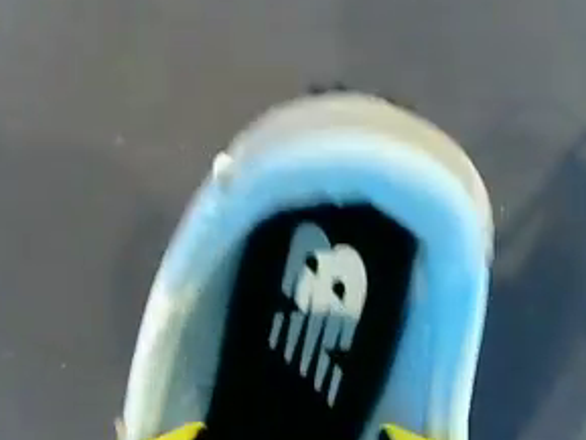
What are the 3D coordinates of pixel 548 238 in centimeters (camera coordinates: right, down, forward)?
(12.9, 0.6, 18.9)

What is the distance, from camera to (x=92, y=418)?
174mm

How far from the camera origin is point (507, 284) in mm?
187

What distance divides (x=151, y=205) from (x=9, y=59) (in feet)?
0.39

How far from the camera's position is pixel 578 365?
0.19m

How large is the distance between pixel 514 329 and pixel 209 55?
194 mm

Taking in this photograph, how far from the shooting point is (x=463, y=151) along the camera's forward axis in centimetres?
18.7

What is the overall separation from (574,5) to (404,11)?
0.12 meters

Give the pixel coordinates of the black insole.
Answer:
(295,382)

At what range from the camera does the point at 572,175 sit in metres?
0.19

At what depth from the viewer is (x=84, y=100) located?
0.584 ft

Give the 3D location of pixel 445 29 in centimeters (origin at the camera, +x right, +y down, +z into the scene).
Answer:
(7.4, -9.7, 18.8)

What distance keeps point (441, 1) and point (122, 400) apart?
25.0 centimetres

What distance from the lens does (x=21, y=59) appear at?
0.18m

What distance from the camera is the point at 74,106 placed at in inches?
7.00
